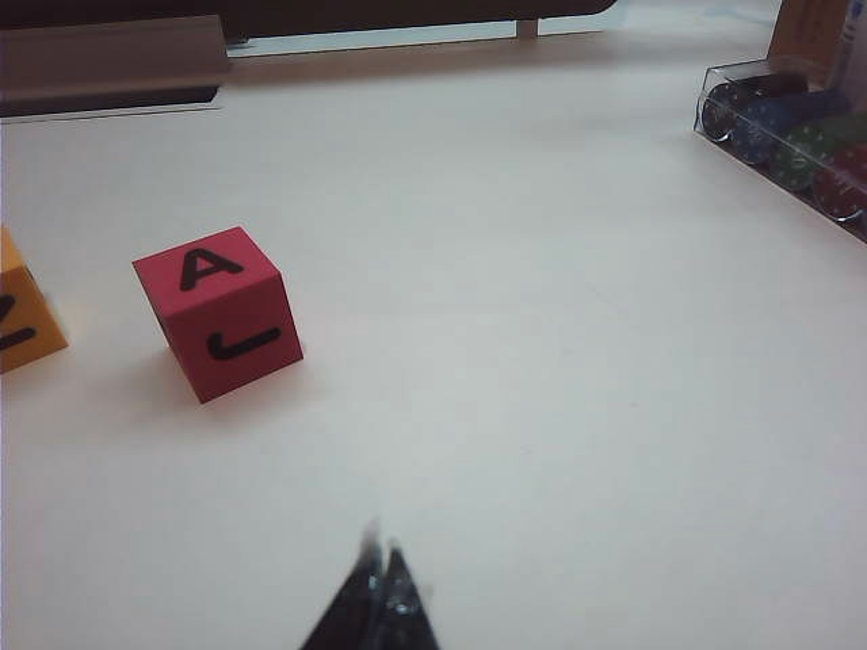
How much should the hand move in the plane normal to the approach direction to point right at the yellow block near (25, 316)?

Left: 0.191m and down: 0.068m.

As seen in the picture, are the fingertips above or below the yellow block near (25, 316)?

Below.

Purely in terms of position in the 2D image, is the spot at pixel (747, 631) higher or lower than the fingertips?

Lower.

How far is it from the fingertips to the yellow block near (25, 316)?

Approximately 0.274m.

